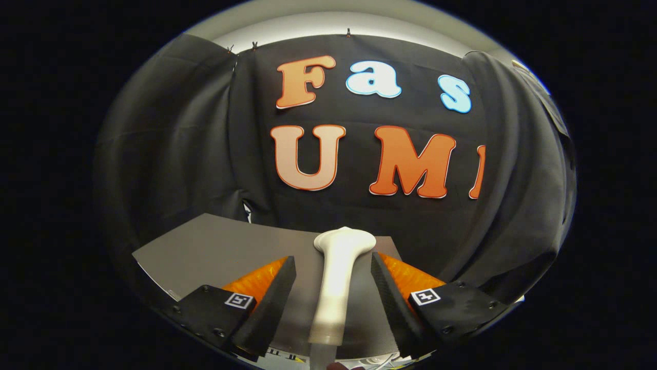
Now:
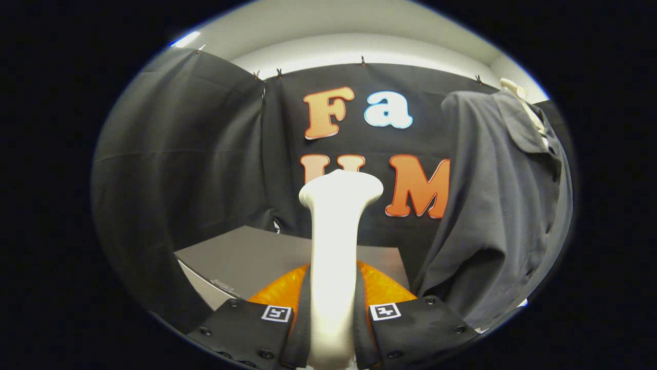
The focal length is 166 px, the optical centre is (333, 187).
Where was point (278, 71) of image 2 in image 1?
[254, 43]
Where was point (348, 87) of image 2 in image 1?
[329, 56]
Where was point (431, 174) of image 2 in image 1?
[422, 149]
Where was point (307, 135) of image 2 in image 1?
[278, 105]
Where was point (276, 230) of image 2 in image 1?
[247, 214]
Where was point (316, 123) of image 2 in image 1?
[290, 91]
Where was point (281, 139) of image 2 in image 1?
[250, 111]
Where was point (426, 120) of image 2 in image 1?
[416, 91]
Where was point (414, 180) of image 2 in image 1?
[402, 155]
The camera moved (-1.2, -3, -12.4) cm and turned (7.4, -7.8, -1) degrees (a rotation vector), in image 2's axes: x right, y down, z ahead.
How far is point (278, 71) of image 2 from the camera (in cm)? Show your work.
Same point in image 1: (254, 43)
Lens distortion: too large to triangulate
Depth by eye: about 82.4 cm
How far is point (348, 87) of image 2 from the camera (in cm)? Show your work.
Same point in image 1: (329, 56)
Lens distortion: too large to triangulate
Depth by eye: about 76.3 cm
